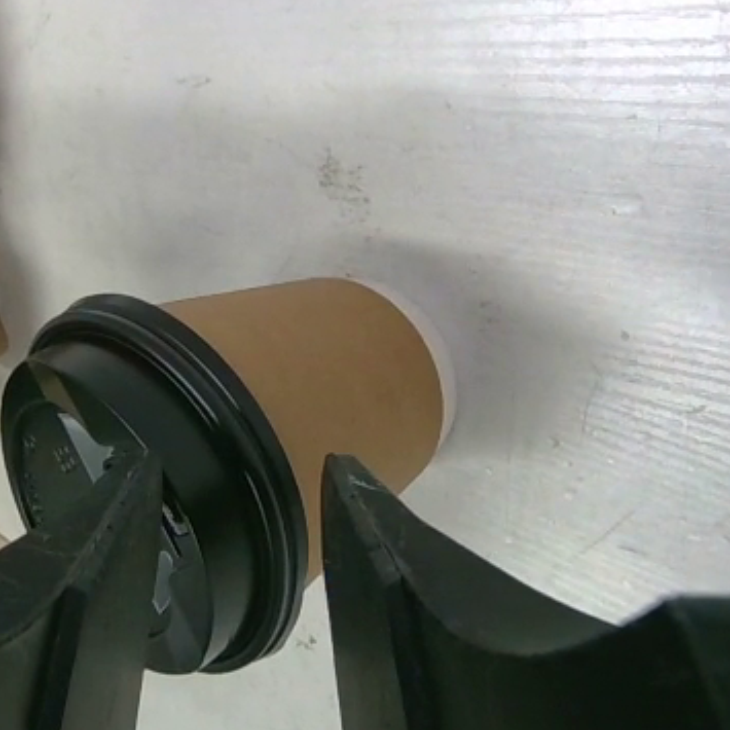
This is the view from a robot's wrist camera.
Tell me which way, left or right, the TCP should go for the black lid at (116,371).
Left.

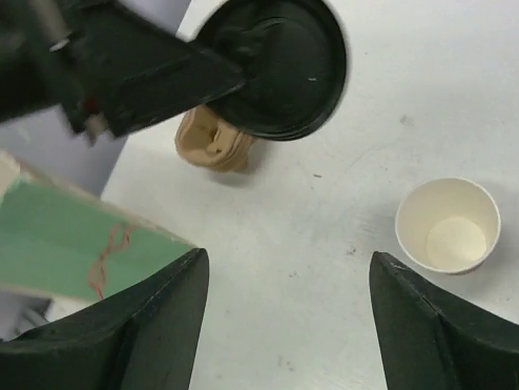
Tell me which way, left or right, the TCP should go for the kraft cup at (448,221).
Right.

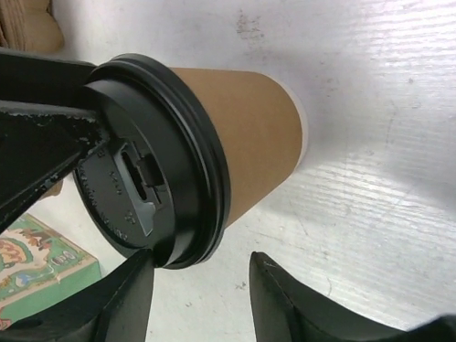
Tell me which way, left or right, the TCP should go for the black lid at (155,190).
Left.

